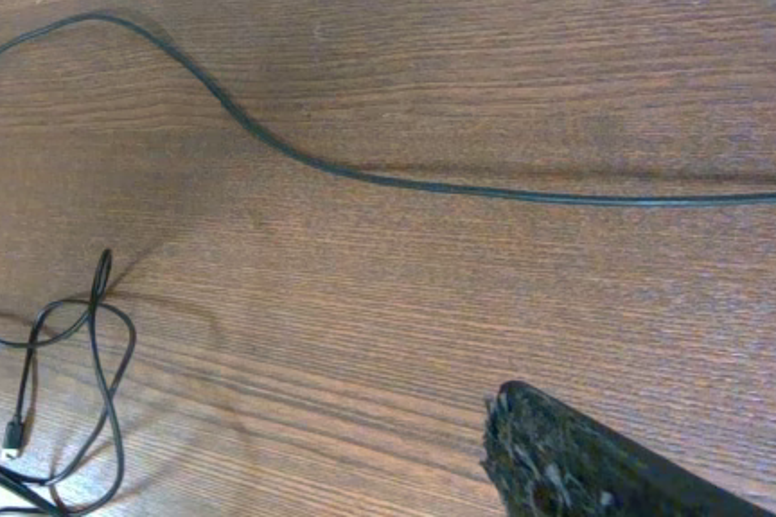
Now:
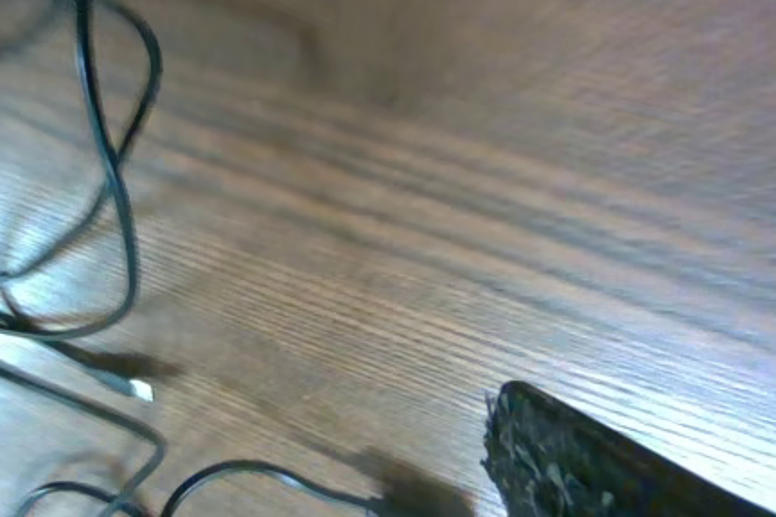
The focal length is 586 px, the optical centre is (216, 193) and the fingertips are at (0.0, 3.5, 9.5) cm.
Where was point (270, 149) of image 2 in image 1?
[199, 382]
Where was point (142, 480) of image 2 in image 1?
out of view
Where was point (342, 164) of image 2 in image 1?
[235, 387]
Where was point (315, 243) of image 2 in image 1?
[226, 436]
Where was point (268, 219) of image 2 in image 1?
[201, 424]
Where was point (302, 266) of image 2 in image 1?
[221, 451]
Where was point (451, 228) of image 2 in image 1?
[292, 419]
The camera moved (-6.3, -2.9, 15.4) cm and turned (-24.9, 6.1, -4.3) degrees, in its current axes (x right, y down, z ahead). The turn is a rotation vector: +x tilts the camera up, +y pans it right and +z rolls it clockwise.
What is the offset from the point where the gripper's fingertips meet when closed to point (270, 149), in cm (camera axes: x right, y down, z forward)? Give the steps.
Same point in image 1: (199, 382)
Lens distortion: small
With the camera's turn undone = (199, 382) rotated by (24.9, -6.1, 4.3) degrees = (133, 117)
Shift in x = 133 - 270 = -137 px
Pixels from centre = 133 - 216 = -83 px
Depth = (focal length * move right - pixels from centre * move ahead) / shift = (586 * (-6.3) - (-83) * 15.4) / (-137) = (-3691.8 - (-1278.2)) / (-137) = -2413.6 / (-137) = 17.6 cm
Right of the camera = (x - centre x) * depth / focal length = (270 - 216) * 17.6 / 586 = 1.6 cm
Down from the camera = (y - centre y) * depth / focal length = (149 - 193) * 17.6 / 586 = -1.3 cm
Offset = (right, down, depth) - fingertips = (1.6, -1.3, 17.6) - (0.0, 3.5, 9.5) = (1.6, -4.8, 8.1) cm
Is that point where the fingertips would close? no
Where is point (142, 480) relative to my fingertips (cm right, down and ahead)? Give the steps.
Same point in image 1: out of view, so can't triangulate
Depth by eye: about 21.2 cm
Right of the camera = (x - centre x) * depth / focal length = (142 - 216) * 21.2 / 586 = -2.7 cm
Down from the camera = (y - centre y) * depth / focal length = (480 - 193) * 21.2 / 586 = 10.4 cm
Offset = (right, down, depth) - fingertips = (-2.7, 10.4, 21.2) - (0.0, 3.5, 9.5) = (-2.7, 6.9, 11.7) cm
Is that point where the fingertips would close? no
